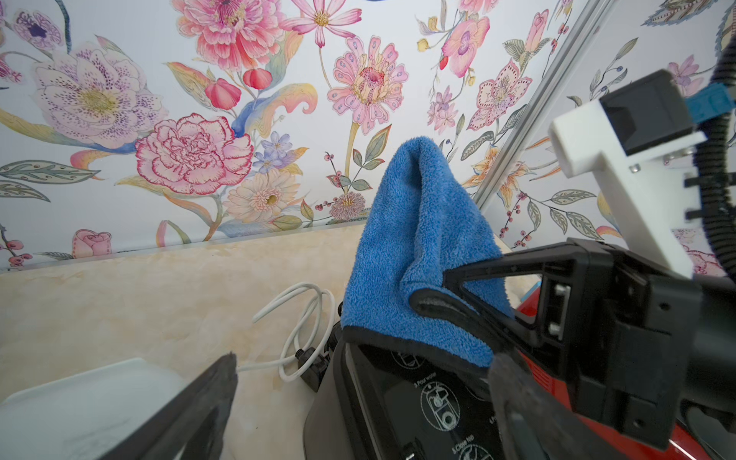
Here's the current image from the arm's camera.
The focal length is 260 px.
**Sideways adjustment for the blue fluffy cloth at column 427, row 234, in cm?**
right by 3.8 cm

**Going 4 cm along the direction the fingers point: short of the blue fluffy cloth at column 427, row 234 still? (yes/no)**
yes

